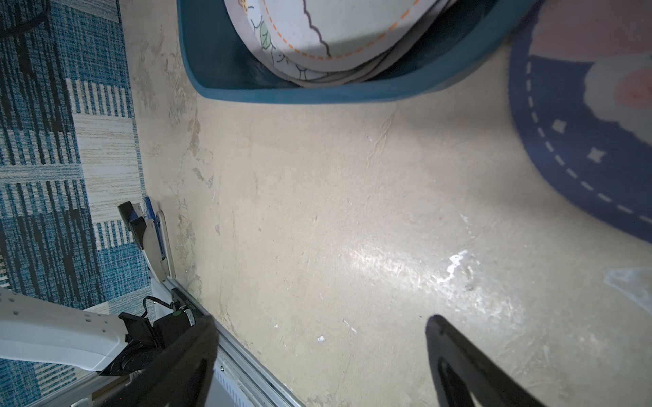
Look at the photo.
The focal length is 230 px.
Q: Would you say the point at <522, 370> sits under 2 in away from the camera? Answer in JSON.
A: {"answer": false}
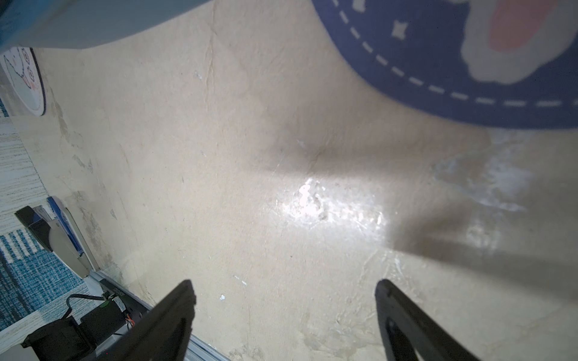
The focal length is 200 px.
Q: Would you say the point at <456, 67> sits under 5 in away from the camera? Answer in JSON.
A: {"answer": true}
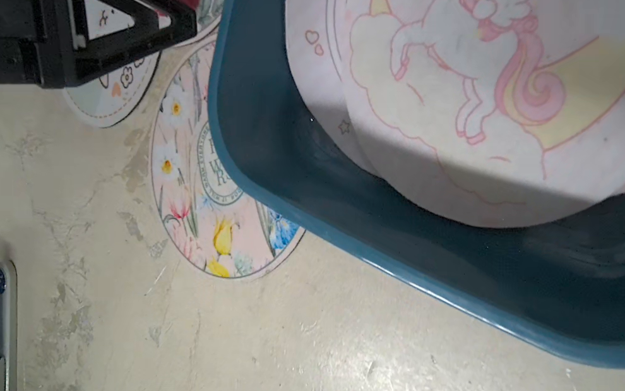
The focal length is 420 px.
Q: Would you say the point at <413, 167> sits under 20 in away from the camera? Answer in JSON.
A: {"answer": true}
